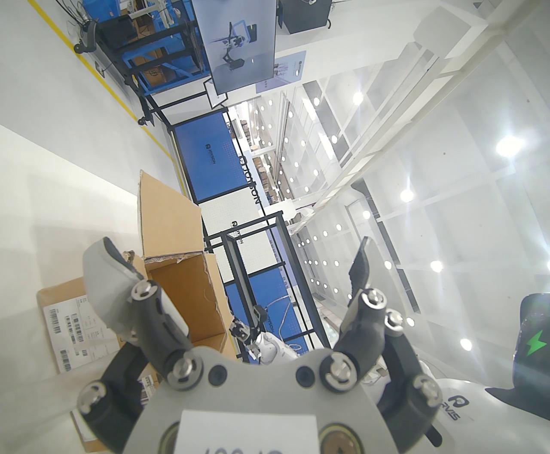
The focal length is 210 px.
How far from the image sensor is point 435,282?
4285 mm

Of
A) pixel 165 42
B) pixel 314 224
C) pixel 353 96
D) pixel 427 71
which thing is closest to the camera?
pixel 165 42

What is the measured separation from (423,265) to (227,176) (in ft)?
14.966

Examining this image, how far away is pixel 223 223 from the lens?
11.125 ft

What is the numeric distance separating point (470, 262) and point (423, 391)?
17.737 feet

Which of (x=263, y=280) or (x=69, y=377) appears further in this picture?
(x=263, y=280)

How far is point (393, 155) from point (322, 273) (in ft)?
11.848

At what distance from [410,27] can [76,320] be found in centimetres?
541.0

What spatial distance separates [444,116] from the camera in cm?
385.8

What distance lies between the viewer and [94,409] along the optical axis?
5.8cm

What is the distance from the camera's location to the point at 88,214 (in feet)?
1.326

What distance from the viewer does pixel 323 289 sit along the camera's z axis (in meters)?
6.153

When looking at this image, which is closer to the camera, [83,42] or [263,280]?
[83,42]

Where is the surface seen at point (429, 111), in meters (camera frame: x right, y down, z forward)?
(3.362, -2.414, 3.918)

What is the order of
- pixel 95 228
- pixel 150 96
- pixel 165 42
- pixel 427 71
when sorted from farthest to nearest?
1. pixel 427 71
2. pixel 150 96
3. pixel 165 42
4. pixel 95 228

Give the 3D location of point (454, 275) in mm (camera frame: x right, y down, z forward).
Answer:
(3916, 904, 3986)

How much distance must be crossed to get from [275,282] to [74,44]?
341.8 cm

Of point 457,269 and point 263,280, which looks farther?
point 457,269

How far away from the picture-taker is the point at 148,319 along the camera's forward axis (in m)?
0.069

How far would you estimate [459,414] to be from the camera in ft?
1.045

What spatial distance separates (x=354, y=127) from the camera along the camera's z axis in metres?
4.561

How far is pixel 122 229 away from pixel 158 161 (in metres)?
2.644

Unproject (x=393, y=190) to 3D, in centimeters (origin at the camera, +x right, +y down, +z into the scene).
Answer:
(298.3, -91.9, 461.5)
